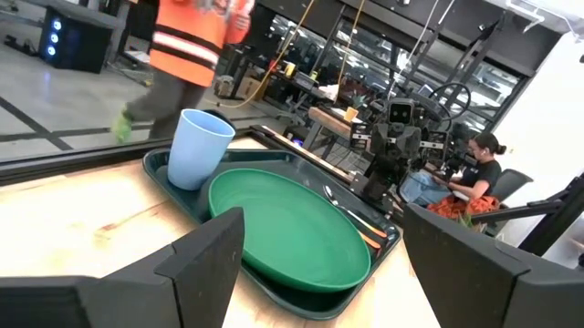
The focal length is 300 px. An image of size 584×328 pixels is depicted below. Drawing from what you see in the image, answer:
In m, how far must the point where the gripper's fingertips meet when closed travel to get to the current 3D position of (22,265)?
0.265

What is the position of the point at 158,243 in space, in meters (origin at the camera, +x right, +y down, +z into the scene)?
(-0.148, 0.083, 0.319)

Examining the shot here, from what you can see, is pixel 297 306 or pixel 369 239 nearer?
pixel 297 306

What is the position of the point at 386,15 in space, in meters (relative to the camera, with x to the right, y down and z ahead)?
(1.268, -2.093, 4.053)

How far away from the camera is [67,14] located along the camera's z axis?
101.19 inches

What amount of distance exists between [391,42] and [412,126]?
159.08 inches

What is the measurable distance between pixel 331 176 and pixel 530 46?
14.544ft

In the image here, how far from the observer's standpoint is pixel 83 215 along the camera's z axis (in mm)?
303

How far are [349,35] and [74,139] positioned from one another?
3536mm

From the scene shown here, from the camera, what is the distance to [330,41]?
13.580 ft

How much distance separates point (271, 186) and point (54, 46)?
3182mm

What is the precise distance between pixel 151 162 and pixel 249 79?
13.896 ft

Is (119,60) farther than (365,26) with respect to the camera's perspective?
No

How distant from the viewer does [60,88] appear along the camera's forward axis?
95.24 inches

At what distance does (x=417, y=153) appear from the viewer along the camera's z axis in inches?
22.35

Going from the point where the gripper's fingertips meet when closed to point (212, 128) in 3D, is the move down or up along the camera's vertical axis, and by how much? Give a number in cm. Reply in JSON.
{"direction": "up", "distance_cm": 7.9}

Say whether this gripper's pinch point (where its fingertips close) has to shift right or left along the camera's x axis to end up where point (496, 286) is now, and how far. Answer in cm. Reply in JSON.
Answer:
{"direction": "right", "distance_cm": 3.3}

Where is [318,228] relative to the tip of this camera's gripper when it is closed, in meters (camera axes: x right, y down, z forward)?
(0.031, 0.084, 0.390)

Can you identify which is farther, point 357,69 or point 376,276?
point 357,69

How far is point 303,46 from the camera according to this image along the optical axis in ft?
13.591

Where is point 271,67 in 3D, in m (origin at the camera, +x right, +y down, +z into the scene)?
(-0.331, -1.422, 4.220)

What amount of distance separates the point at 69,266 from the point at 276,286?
19.6 centimetres

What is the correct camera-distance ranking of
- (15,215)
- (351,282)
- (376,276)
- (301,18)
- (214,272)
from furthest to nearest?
(301,18) > (376,276) > (351,282) > (15,215) > (214,272)

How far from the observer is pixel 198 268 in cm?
6.8

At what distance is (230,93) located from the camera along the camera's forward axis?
14.589ft

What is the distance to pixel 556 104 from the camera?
3.378 metres

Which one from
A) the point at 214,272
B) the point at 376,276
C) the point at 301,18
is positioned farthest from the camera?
the point at 301,18
